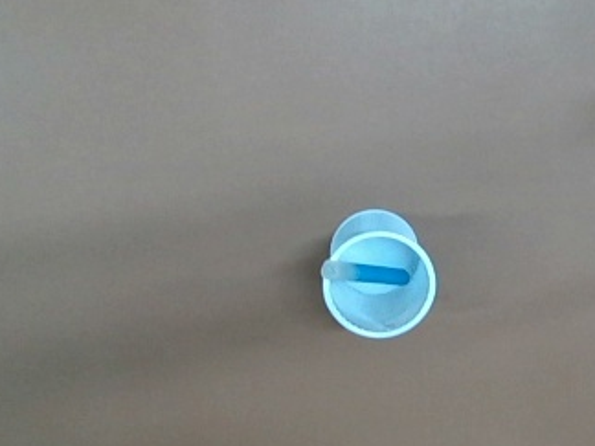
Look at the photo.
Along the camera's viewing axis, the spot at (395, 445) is 27.6 inches out.
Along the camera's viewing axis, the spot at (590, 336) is 26.0 inches out.
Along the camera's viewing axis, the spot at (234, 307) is 26.9 inches out.
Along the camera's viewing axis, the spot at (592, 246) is 25.3 inches out.
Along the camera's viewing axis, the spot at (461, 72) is 24.4 inches out.
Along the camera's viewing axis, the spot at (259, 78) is 25.1 inches out.
